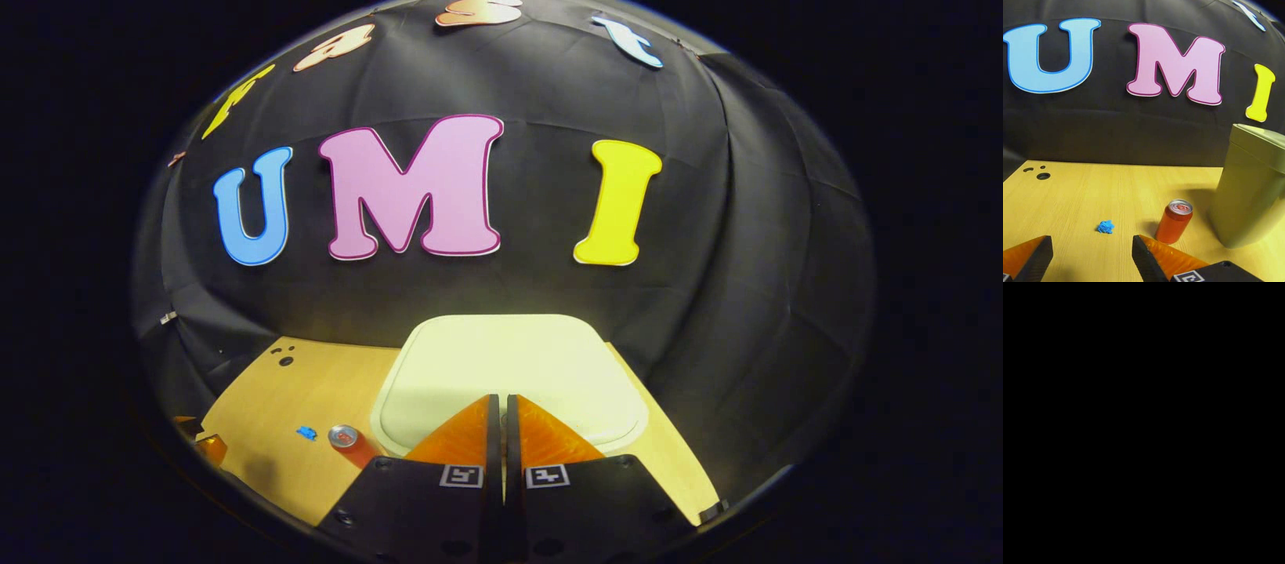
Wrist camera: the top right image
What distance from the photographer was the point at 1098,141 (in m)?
0.613

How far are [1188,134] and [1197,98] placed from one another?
0.163 m

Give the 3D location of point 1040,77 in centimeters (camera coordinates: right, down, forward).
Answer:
(-31.0, -25.1, 44.8)

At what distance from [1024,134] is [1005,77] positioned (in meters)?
0.264

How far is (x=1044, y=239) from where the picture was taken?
0.106 m

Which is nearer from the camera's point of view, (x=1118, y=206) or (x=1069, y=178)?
(x=1118, y=206)

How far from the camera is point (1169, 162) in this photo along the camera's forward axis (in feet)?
2.341

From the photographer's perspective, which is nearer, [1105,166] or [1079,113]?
[1079,113]

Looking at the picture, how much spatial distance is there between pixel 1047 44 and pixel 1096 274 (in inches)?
28.17

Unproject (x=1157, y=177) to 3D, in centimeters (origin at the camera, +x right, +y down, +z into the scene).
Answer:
(5.7, 15.6, 64.3)

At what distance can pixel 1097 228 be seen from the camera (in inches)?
13.63

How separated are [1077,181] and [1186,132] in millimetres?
455

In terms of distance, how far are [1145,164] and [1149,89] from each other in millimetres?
342

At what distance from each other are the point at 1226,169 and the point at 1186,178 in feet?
0.917

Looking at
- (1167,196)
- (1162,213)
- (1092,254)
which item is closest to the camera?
(1092,254)

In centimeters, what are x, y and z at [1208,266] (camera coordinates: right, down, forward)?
(5.1, 8.4, 7.6)

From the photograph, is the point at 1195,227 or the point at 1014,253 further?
the point at 1195,227

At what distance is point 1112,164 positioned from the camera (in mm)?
675

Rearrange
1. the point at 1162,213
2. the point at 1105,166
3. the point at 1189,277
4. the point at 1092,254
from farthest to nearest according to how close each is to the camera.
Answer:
the point at 1105,166 > the point at 1162,213 > the point at 1092,254 > the point at 1189,277

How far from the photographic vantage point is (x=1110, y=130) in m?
0.599

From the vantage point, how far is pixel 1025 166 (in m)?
0.573

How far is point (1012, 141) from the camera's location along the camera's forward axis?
1.708 ft

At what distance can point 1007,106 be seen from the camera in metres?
0.454
